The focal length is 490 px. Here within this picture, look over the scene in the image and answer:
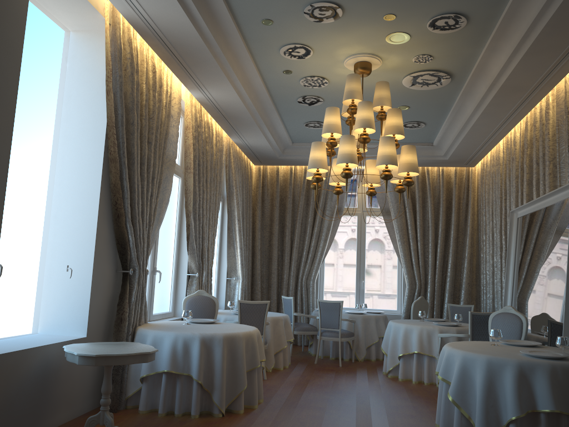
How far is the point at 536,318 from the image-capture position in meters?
6.24

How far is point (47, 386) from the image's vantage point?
171 inches

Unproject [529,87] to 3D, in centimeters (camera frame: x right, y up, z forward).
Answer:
(322, 165, 646)

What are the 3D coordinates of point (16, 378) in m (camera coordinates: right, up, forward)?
(-2.15, -1.32, 3.96)

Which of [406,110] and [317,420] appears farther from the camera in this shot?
[406,110]

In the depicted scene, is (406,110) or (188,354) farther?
(406,110)

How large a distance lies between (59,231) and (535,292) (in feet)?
19.0

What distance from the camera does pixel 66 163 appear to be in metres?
5.27

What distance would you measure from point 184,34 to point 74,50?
1228mm

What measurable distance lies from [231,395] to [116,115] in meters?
3.24

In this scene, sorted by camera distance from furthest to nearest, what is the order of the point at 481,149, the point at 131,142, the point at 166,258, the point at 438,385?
the point at 481,149
the point at 166,258
the point at 438,385
the point at 131,142

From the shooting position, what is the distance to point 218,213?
28.7ft

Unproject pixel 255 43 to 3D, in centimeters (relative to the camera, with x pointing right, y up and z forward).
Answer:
(-36, 212, 612)

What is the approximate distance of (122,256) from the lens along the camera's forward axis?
5.53 meters

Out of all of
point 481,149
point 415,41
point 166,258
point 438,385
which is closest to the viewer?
point 415,41

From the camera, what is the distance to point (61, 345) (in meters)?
4.55

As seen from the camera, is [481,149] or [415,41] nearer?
[415,41]

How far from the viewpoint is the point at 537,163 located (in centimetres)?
727

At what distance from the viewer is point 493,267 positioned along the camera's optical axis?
9.56 m

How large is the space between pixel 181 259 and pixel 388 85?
4123mm

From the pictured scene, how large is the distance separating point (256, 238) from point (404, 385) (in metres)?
5.18

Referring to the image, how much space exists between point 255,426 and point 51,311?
93.9 inches

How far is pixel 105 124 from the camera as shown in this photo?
5261 mm
